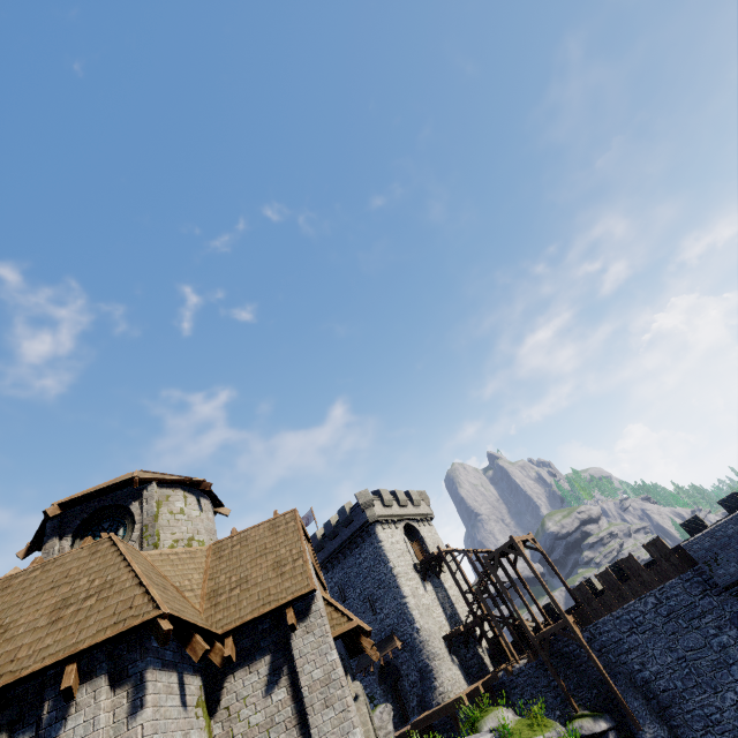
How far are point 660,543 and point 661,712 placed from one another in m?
9.52

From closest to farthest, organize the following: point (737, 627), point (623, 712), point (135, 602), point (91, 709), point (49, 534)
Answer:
point (91, 709) → point (135, 602) → point (49, 534) → point (737, 627) → point (623, 712)

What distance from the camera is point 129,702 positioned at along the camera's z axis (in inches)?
251

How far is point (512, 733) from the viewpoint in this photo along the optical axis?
42.2ft

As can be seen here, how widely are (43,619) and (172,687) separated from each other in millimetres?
2976

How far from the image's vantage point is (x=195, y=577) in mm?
10945

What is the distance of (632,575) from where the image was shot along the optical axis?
24578 mm

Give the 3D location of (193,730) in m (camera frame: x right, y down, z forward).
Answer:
(-3.58, 7.36, 7.51)

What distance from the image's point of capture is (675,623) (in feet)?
74.5

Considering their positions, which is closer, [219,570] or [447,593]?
[219,570]

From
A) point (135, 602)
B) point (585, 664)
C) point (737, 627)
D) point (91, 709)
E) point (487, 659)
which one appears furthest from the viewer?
point (487, 659)

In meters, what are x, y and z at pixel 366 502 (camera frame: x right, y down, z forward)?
(-0.28, 13.08, 36.25)

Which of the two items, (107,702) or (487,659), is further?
(487,659)

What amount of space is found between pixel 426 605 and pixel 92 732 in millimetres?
31371

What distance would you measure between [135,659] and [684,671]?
30370 mm

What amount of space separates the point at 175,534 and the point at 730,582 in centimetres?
2946

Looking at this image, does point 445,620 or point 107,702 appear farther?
point 445,620

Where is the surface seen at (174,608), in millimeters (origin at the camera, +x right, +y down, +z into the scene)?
(-4132, 5089, 7848)

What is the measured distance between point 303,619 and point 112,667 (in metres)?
4.18

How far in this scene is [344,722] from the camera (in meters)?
8.14

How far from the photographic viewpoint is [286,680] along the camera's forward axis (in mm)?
8812

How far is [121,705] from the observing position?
6.36m

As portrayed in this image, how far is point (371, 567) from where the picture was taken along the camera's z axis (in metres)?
34.5
